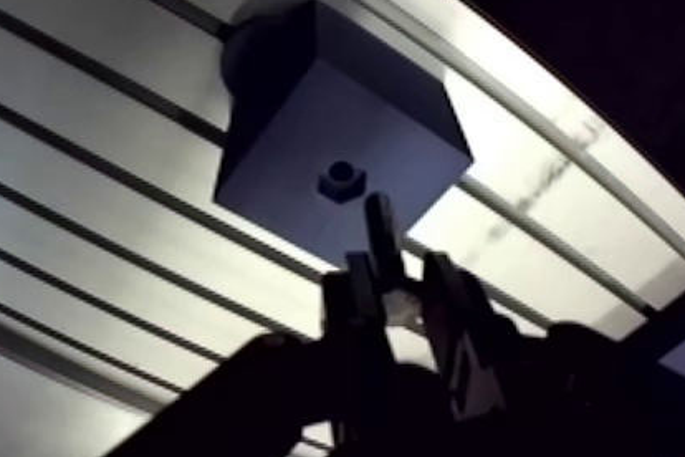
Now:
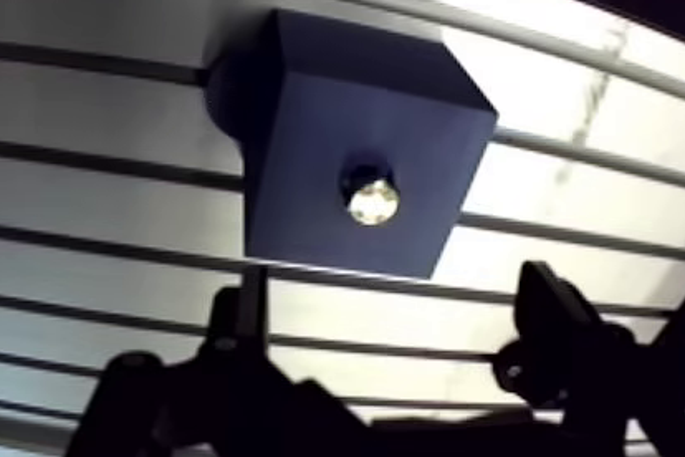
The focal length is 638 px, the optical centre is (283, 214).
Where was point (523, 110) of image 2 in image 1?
[487, 164]
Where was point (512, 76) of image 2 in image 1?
[488, 131]
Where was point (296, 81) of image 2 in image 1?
[320, 70]
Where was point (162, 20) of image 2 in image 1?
out of view
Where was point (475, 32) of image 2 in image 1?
[472, 82]
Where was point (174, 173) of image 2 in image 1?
[164, 105]
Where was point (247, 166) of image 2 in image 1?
[233, 124]
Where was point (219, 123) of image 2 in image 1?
[225, 77]
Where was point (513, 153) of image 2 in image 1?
[461, 197]
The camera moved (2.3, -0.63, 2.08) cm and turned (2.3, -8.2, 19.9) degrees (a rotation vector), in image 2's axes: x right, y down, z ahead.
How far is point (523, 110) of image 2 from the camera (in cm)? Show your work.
Same point in image 1: (487, 164)
Lens distortion: too large to triangulate
Estimated depth ≈ 28.1 cm
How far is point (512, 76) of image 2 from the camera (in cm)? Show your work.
Same point in image 1: (488, 131)
Lens distortion: too large to triangulate
Estimated depth ≈ 27.2 cm
